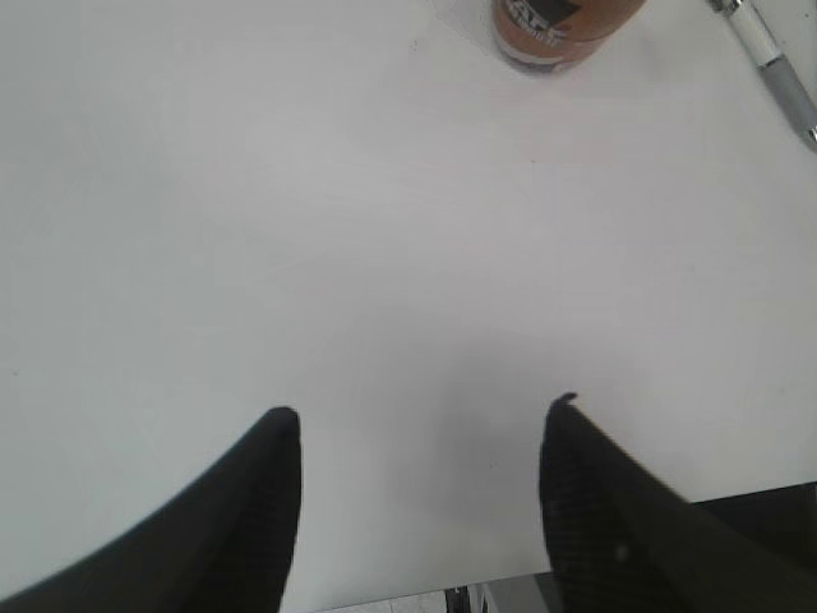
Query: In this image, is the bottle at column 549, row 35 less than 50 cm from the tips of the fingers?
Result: Yes.
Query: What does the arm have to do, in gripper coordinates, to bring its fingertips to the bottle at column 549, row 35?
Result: 5.5 cm right; 7.6 cm up; 18.4 cm forward.
